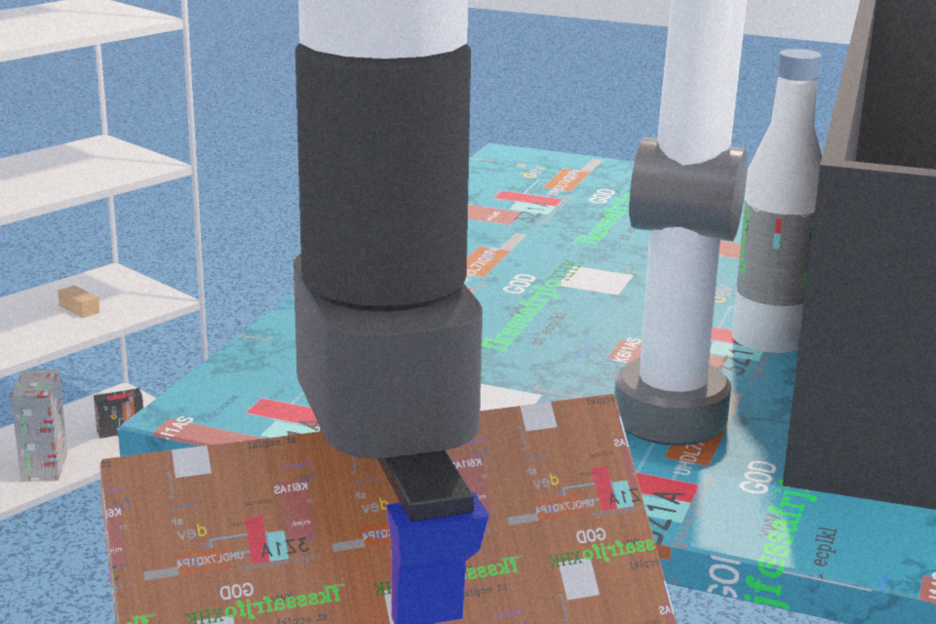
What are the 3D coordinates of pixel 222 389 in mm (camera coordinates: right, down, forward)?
(-180, 57, 1075)

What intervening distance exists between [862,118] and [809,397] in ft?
1.926

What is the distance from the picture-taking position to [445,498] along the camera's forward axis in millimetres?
403

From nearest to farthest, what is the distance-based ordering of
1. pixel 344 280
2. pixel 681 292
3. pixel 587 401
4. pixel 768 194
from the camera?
pixel 344 280 < pixel 587 401 < pixel 681 292 < pixel 768 194

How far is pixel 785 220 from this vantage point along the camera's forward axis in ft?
3.634

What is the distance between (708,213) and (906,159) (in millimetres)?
575

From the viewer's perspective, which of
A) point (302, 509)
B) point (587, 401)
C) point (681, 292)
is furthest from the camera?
point (681, 292)

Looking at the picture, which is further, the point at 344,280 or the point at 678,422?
the point at 678,422

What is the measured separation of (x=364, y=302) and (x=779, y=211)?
741 millimetres

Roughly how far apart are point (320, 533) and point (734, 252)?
37.28 inches

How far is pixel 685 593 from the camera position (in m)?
2.160

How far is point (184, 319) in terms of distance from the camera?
304.4 cm

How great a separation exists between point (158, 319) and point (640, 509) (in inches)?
79.67

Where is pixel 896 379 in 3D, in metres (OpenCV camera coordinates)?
(0.266, 0.042, 0.909)

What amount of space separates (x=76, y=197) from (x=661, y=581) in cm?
190.3

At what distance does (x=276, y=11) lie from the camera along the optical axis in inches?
230.49

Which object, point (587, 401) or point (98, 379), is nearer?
point (587, 401)

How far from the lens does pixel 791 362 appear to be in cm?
113.5

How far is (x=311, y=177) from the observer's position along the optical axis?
413 mm

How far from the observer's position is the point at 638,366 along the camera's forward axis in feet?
3.420

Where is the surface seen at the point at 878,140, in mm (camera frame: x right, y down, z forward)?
(404, -168, 1440)

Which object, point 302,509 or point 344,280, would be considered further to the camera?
point 302,509

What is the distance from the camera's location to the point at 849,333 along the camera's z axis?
0.907 metres
